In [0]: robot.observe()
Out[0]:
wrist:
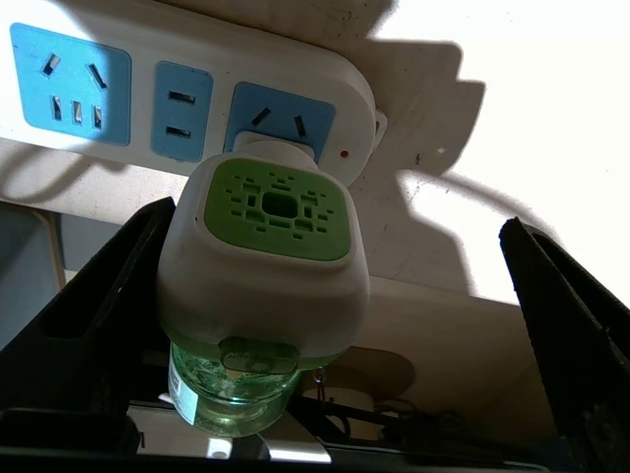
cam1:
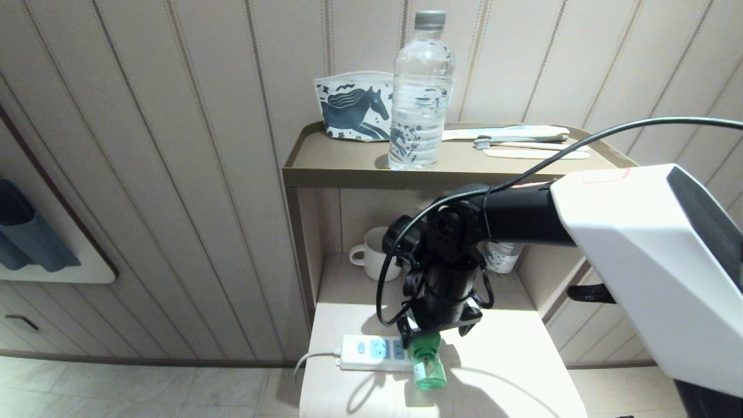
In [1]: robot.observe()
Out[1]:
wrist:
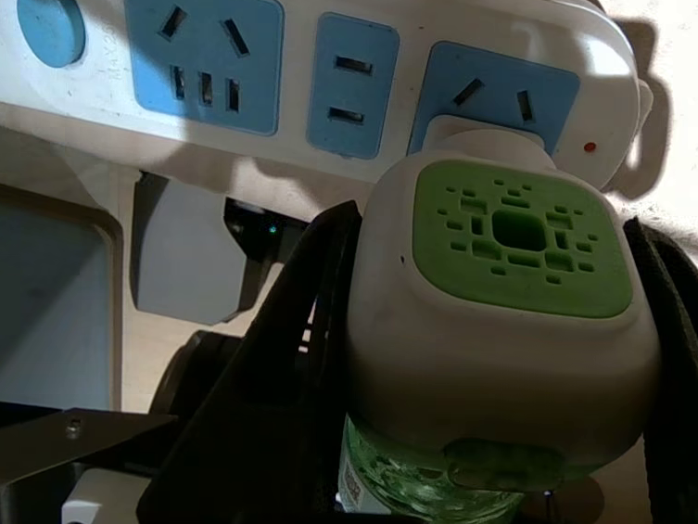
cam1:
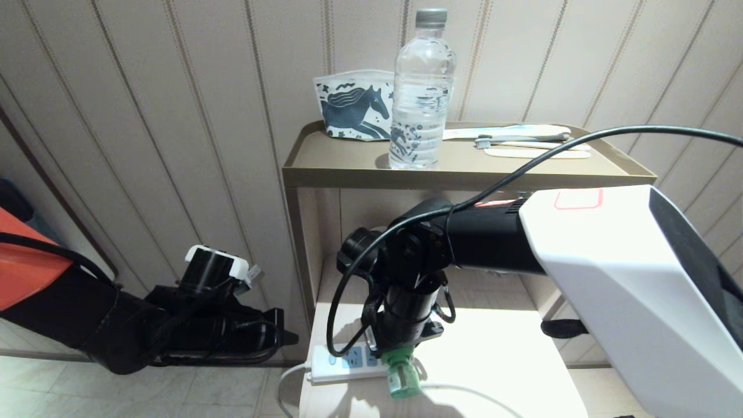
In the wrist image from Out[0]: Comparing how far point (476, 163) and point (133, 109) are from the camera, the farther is point (476, 163).
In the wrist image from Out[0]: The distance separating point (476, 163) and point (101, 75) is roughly sixteen centimetres.
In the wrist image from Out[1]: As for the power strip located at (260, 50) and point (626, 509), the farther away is point (626, 509).
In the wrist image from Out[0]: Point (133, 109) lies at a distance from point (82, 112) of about two centimetres.
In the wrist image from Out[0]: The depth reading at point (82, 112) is fourteen centimetres.
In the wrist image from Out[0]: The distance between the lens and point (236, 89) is fourteen centimetres.
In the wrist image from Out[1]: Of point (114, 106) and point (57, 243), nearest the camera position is point (114, 106).
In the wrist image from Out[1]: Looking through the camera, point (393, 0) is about twelve centimetres away.
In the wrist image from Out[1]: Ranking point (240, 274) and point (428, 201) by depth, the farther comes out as point (240, 274).
